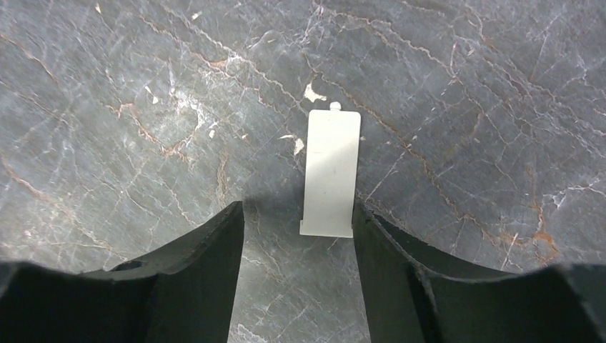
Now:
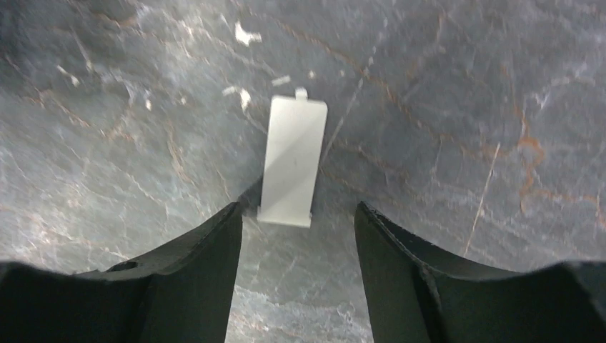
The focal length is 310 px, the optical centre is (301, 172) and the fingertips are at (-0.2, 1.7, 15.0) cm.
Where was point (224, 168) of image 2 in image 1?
[262, 204]
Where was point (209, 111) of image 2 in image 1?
[264, 150]
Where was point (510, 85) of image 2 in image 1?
[532, 183]
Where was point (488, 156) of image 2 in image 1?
[505, 242]
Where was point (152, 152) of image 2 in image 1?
[201, 176]
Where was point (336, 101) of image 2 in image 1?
[378, 165]
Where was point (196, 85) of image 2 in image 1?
[259, 126]
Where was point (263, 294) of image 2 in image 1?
[264, 339]
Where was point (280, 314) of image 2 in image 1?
out of view
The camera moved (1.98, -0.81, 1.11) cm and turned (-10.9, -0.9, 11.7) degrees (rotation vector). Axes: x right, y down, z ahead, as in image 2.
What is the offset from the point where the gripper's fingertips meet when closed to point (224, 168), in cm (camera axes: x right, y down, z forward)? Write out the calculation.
In image 1: (262, 204)
Lens distortion: small
Without the rotation = (262, 204) rotated by (10.9, 0.9, -11.7) degrees = (268, 152)
Disparity in x = 268 - 224 = 44 px
Pixels from centre = 268 - 301 = -33 px
Depth = (focal length * move right - pixels from centre * move ahead) / disparity = (310 * 1.98 - (-33) * 1.11) / 44 = (613.8 - (-36.63)) / 44 = 650.43 / 44 = 14.8 cm
Right of the camera = (x - centre x) * depth / focal length = (224 - 301) * 14.8 / 310 = -3.7 cm
Down from the camera = (y - centre y) * depth / focal length = (168 - 172) * 14.8 / 310 = -0.2 cm
Offset = (right, down, depth) - fingertips = (-3.7, -0.2, 14.8) - (-0.2, 1.7, 15.0) = (-3.5, -1.9, -0.2) cm
Between the fingers? maybe
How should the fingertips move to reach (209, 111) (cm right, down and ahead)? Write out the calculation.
In image 1: (264, 150)
Lens distortion: small
Without the rotation = (264, 150) rotated by (10.9, 0.9, -11.7) degrees = (258, 98)
Disparity in x = 258 - 209 = 49 px
Pixels from centre = 258 - 301 = -43 px
Depth = (focal length * move right - pixels from centre * move ahead) / disparity = (310 * 1.98 - (-43) * 1.11) / 49 = (613.8 - (-47.73)) / 49 = 661.53 / 49 = 13.5 cm
Right of the camera = (x - centre x) * depth / focal length = (209 - 301) * 13.5 / 310 = -4.0 cm
Down from the camera = (y - centre y) * depth / focal length = (111 - 172) * 13.5 / 310 = -2.7 cm
Offset = (right, down, depth) - fingertips = (-4.0, -2.7, 13.5) - (-0.2, 1.7, 15.0) = (-3.8, -4.4, -1.5) cm
Between the fingers? no
